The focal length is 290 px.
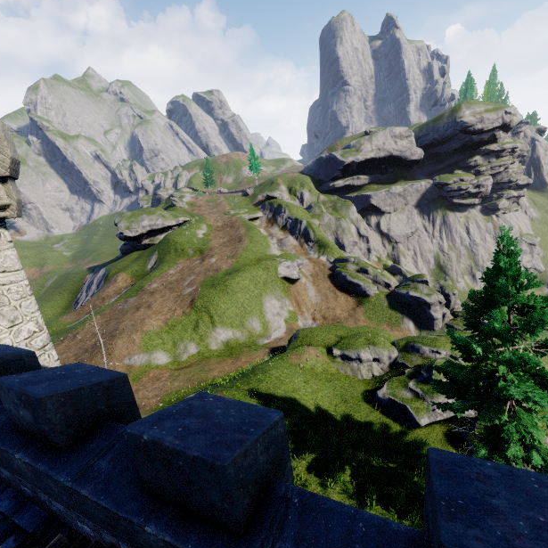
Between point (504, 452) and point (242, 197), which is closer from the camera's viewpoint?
point (504, 452)

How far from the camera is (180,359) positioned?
91.9ft

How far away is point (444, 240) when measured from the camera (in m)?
67.3

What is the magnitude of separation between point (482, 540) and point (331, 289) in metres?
39.1

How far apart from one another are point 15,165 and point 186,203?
5970cm

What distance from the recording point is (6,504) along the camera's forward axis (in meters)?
4.56

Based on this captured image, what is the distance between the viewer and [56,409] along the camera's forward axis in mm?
3990

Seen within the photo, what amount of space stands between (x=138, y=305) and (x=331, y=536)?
35.3m

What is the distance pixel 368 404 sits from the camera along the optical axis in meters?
19.9

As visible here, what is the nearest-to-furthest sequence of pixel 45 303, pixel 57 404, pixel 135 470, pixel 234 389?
pixel 135 470
pixel 57 404
pixel 234 389
pixel 45 303

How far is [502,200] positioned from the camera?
68589mm

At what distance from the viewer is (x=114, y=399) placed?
4.79 m

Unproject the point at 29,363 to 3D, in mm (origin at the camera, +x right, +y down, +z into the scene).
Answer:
(-5345, 1966, 6197)

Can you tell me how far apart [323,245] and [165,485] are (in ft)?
149

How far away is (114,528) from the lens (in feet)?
11.1

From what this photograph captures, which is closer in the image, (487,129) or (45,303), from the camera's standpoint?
(45,303)

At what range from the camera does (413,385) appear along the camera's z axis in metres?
19.0

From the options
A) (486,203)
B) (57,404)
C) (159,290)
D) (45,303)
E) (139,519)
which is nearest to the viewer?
(139,519)

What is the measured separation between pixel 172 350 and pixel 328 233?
134 ft

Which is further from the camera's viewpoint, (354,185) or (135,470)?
(354,185)

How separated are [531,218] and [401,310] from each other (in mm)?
64880

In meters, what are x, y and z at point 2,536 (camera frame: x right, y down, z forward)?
(-3.96, 3.82, 4.13)

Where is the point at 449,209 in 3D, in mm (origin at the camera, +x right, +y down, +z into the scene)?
(41750, -15304, 68236)
